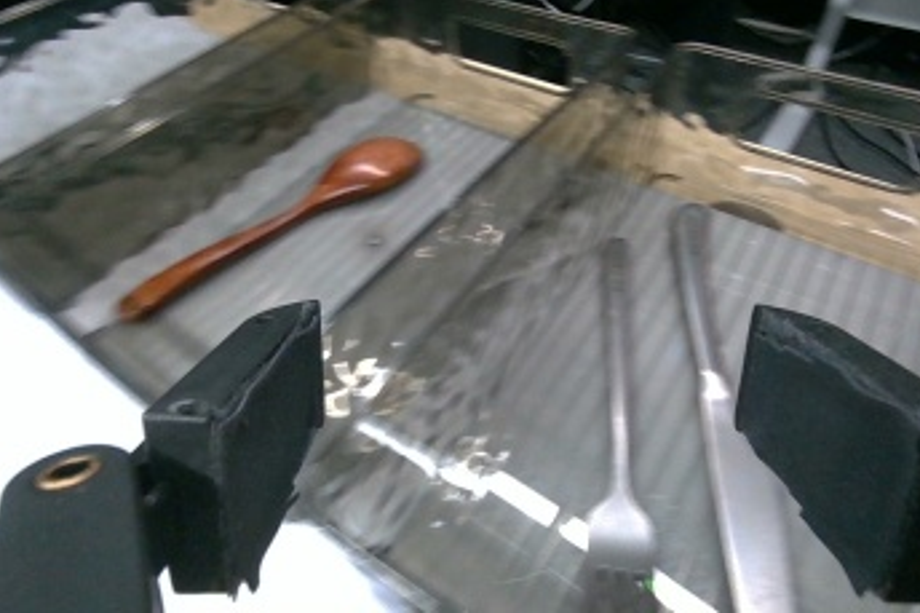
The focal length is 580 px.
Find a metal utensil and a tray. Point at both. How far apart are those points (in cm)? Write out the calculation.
Metal utensil: at (747, 491), depth: about 20.5 cm
Tray: at (188, 164), depth: about 30.7 cm
Offset in the image plane: about 28.4 cm
Depth offset = 30.7 - 20.5 = 10.2 cm
Total distance = sqrt(offset in the image plane^2 + depth offset^2) = sqrt(28.4^2 + 10.2^2) = 30.2 cm
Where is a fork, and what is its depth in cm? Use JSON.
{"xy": [621, 528], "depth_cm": 20.1}
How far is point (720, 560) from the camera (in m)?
0.191
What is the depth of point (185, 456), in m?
0.062
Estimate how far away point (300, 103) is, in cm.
35.2
